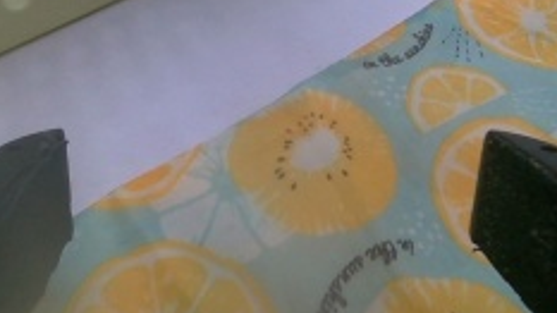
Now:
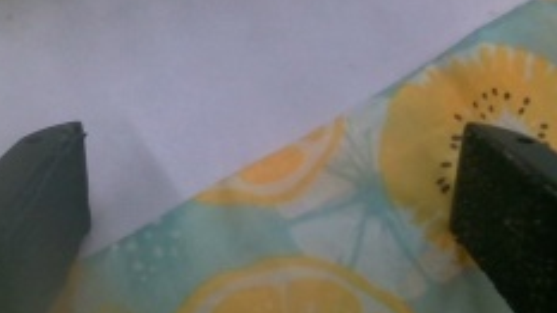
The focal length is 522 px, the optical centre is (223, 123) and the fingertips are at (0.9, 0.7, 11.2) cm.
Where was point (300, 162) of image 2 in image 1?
[168, 173]
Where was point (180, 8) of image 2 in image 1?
[97, 74]
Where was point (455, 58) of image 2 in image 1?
[285, 98]
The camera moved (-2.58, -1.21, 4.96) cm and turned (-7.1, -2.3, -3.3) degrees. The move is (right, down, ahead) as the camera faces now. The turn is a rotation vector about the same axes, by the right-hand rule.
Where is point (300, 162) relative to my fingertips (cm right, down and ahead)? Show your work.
Same point in image 1: (168, 173)
Lens distortion: small
With the camera's turn undone = (168, 173) rotated by (7.1, 2.3, 3.3) degrees = (188, 106)
Parallax in x = 188 - 300 = -112 px
Pixels from centre = 188 - 223 = -35 px
Depth = (focal length * move right - pixels from centre * move ahead) / parallax = (522 * (-2.58) - (-35) * 4.96) / (-112) = (-1346.76 - (-173.6)) / (-112) = -1173.16 / (-112) = 10.5 cm
Right of the camera = (x - centre x) * depth / focal length = (300 - 223) * 10.5 / 522 = 1.5 cm
Down from the camera = (y - centre y) * depth / focal length = (162 - 123) * 10.5 / 522 = 0.8 cm
Offset = (right, down, depth) - fingertips = (1.5, 0.8, 10.5) - (0.9, 0.7, 11.2) = (0.6, 0.1, -0.7) cm
Would the fingertips close on that exact spot? yes
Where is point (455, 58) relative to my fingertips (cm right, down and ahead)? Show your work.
Same point in image 1: (285, 98)
Lens distortion: small
With the camera's turn undone = (285, 98) rotated by (7.1, 2.3, 3.3) degrees = (311, 36)
Parallax in x = 311 - 455 = -144 px
Pixels from centre = 311 - 223 = 88 px
Depth = (focal length * move right - pixels from centre * move ahead) / parallax = (522 * (-2.58) - 88 * 4.96) / (-144) = (-1346.76 - 436.48) / (-144) = -1783.24 / (-144) = 12.4 cm
Right of the camera = (x - centre x) * depth / focal length = (455 - 223) * 12.4 / 522 = 5.5 cm
Down from the camera = (y - centre y) * depth / focal length = (58 - 123) * 12.4 / 522 = -1.5 cm
Offset = (right, down, depth) - fingertips = (5.5, -1.5, 12.4) - (0.9, 0.7, 11.2) = (4.6, -2.2, 1.2) cm
Would the fingertips close on that exact spot? no
